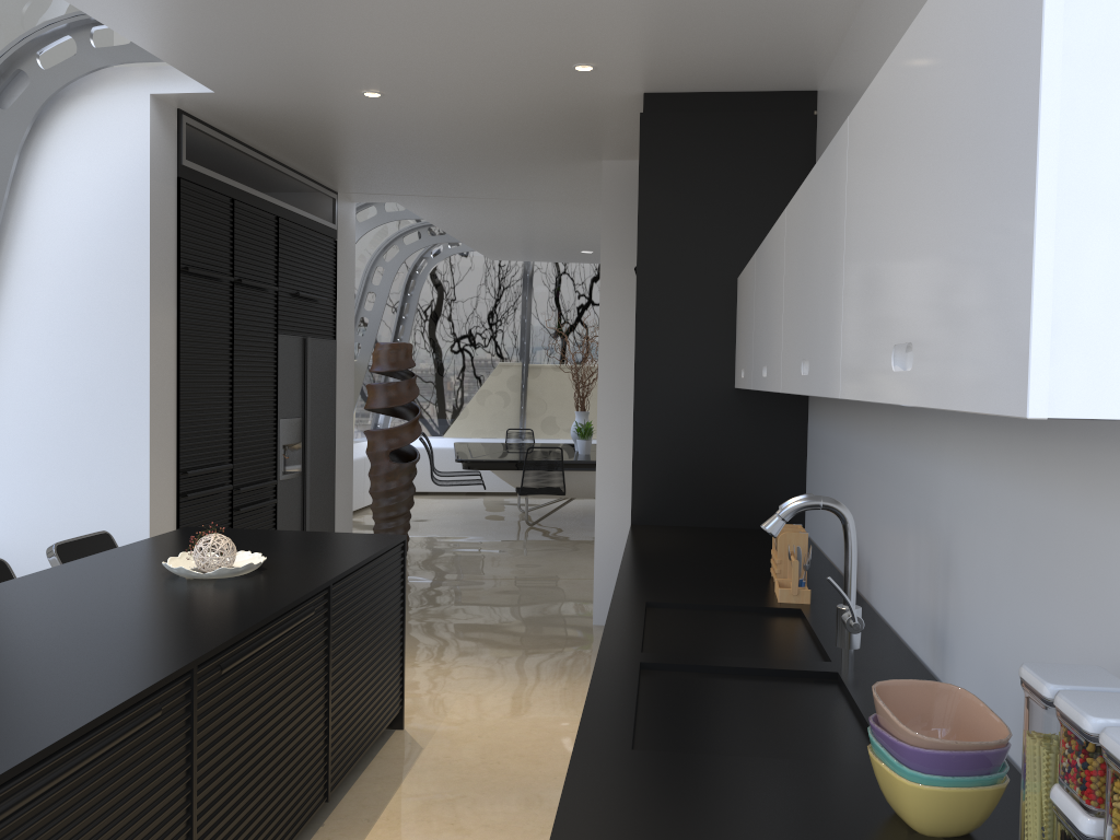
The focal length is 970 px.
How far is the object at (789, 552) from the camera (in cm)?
336.8
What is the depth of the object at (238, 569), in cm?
336.4
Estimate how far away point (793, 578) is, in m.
3.075
